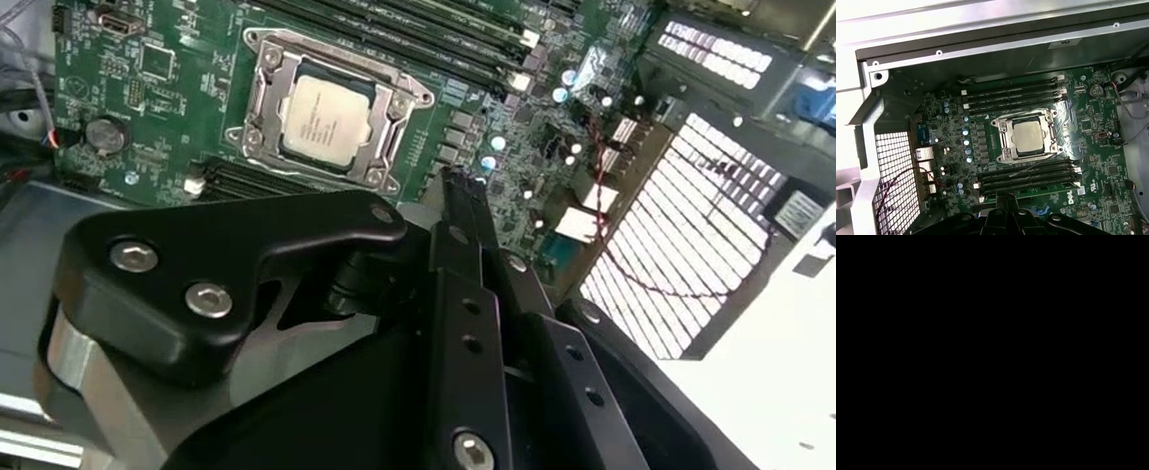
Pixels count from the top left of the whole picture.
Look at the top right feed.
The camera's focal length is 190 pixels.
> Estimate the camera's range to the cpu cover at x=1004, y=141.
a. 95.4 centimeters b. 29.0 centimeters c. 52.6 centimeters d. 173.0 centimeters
b.
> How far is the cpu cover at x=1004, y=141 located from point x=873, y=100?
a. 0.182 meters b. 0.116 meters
a.
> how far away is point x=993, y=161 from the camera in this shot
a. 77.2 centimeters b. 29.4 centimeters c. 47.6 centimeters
b.
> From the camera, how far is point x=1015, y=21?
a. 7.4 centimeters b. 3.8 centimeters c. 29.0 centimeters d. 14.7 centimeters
d.
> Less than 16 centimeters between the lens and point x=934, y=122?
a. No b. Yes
a.
